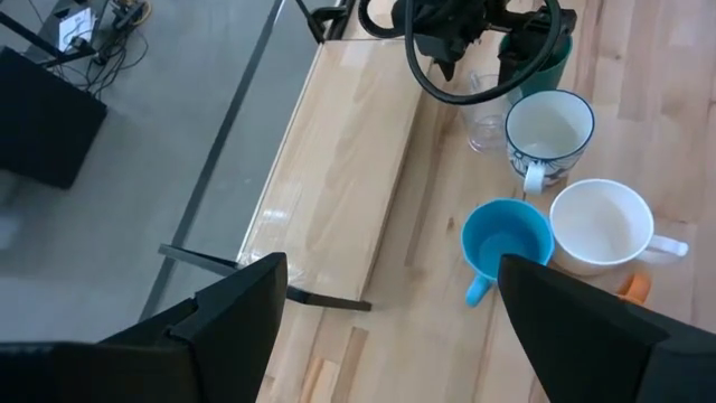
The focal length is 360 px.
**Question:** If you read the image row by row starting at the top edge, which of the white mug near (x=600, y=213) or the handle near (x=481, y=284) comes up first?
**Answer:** the white mug

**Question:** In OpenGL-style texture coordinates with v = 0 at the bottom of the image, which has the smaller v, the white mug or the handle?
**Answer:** the handle

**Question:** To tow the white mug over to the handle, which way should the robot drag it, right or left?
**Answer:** left

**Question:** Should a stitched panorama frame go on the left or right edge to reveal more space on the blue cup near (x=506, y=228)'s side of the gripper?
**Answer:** right

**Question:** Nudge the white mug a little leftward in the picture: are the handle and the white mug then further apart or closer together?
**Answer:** closer together

